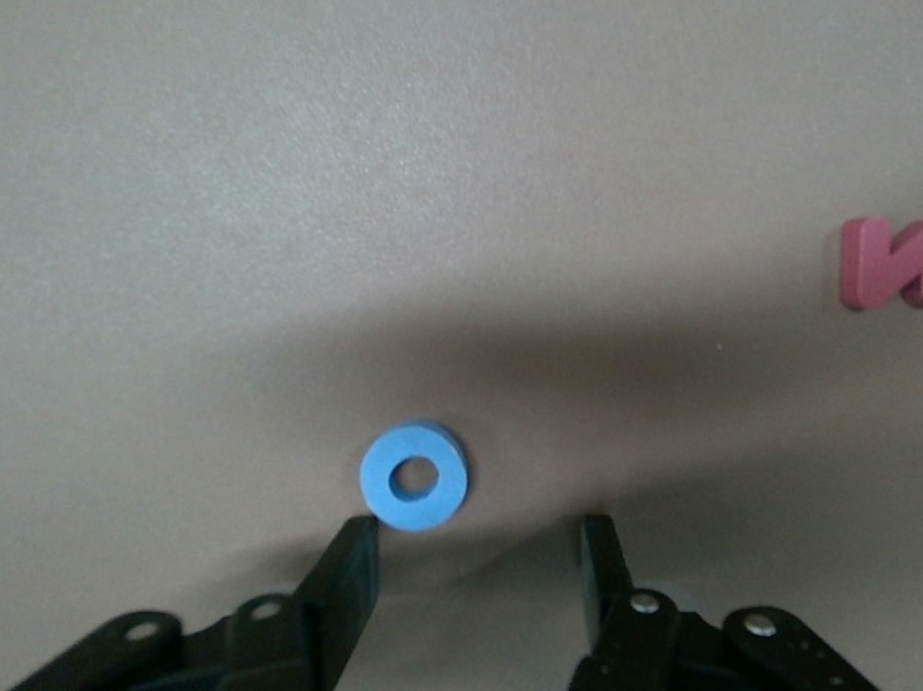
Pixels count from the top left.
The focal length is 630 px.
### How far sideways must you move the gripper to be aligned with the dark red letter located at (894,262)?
Right: 104 mm.

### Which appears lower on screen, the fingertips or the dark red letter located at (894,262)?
The fingertips.

